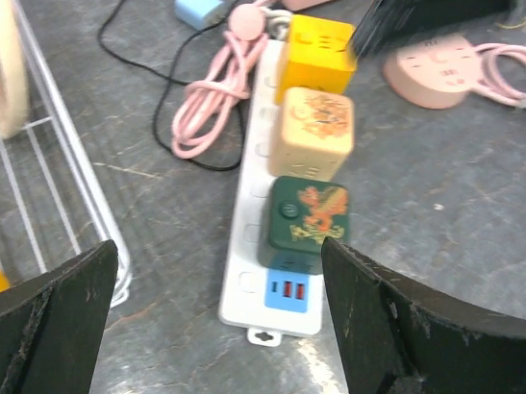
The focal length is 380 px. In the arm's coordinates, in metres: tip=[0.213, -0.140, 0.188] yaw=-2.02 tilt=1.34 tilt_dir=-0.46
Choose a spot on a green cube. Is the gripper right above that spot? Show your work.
Green cube: pixel (309, 215)
Where the gripper would land: (209, 322)
Offset right in the picture ≈ 0.066 m
Offset up in the picture ≈ 0.057 m
Picture right, in the arm's axes = (cos(yaw), sin(yaw)) = (cos(-2.02), sin(-2.02)) = (-0.434, -0.901)
Picture up, in the arm's axes = (-sin(yaw), cos(yaw)) = (0.901, -0.434)
Move = offset right × picture right + offset up × picture up = 0.066 × (-0.434, -0.901) + 0.057 × (0.901, -0.434) = (0.023, -0.084) m
New position = tip + move = (0.213, -0.140) + (0.023, -0.084) = (0.236, -0.224) m
Length of the move = √(0.023² + (-0.084)²) = 0.087 m
Lined up (within 0.02 m)? 0.087 ≥ 0.02, so no
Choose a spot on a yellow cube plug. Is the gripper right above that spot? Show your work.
Yellow cube plug: pixel (319, 45)
Where the gripper would land: (209, 322)
Offset right in the picture ≈ 0.091 m
Offset up in the picture ≈ 0.218 m
Picture right, in the arm's axes = (cos(yaw), sin(yaw)) = (cos(-2.02), sin(-2.02)) = (-0.434, -0.901)
Picture up, in the arm's axes = (-sin(yaw), cos(yaw)) = (0.901, -0.434)
Move = offset right × picture right + offset up × picture up = 0.091 × (-0.434, -0.901) + 0.218 × (0.901, -0.434) = (0.157, -0.177) m
New position = tip + move = (0.213, -0.140) + (0.157, -0.177) = (0.370, -0.317) m
Length of the move = √(0.157² + (-0.177)²) = 0.237 m
Lined up (within 0.02 m)? 0.237 ≥ 0.02, so no
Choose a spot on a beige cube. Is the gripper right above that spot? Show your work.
Beige cube: pixel (316, 132)
Where the gripper would land: (209, 322)
Offset right in the picture ≈ 0.079 m
Offset up in the picture ≈ 0.127 m
Picture right, in the arm's axes = (cos(yaw), sin(yaw)) = (cos(-2.02), sin(-2.02)) = (-0.434, -0.901)
Picture up, in the arm's axes = (-sin(yaw), cos(yaw)) = (0.901, -0.434)
Move = offset right × picture right + offset up × picture up = 0.079 × (-0.434, -0.901) + 0.127 × (0.901, -0.434) = (0.080, -0.126) m
New position = tip + move = (0.213, -0.140) + (0.080, -0.126) = (0.293, -0.266) m
Length of the move = √(0.080² + (-0.126)²) = 0.149 m
Lined up (within 0.02 m)? 0.149 ≥ 0.02, so no
